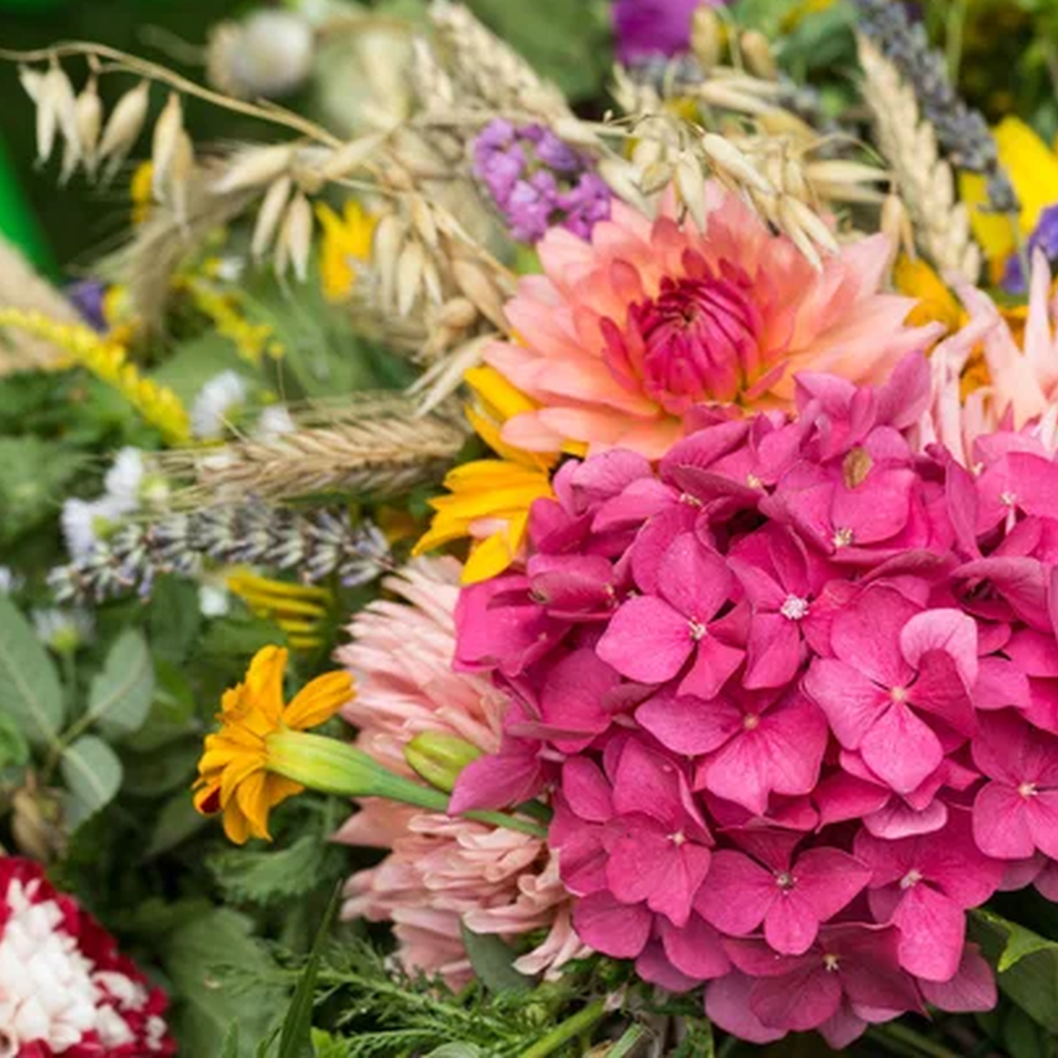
### Please report the distance between the lens and the pink hydrangea near (837, 696). (Unit: centimetres) Reply in plain English.
The pink hydrangea near (837, 696) sits about 42 cm away.

### Determine whether the wheat stalk near (322, 461) is wider than 2.8 cm. Reply YES or NO.
NO

### Compute the depth of the wheat stalk near (322, 461) in camera coordinates. (Unit: centimetres) Reply in plain English.
I'd estimate 49 cm.

